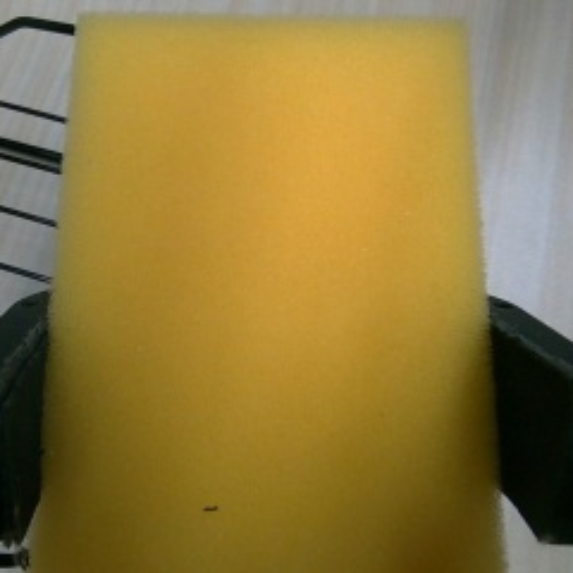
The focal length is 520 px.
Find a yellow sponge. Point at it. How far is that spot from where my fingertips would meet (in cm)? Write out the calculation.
Where the fingertips would meet: at (256, 321), depth: about 11.4 cm
Yellow sponge: at (268, 299), depth: about 7.8 cm
Forward = object depth - fingertip depth = 7.8 - 11.4 = -3.6 cm
Right of the fingertips: about -0.1 cm
Down from the fingertips: about -0.6 cm
Total distance = sqrt(forward^2 + right^2 + down^2) = sqrt((-3.6)^2 + (-0.1)^2 + (-0.6)^2) = 3.7 cm
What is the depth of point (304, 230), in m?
0.080
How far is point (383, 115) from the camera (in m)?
0.083
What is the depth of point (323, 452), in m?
0.076
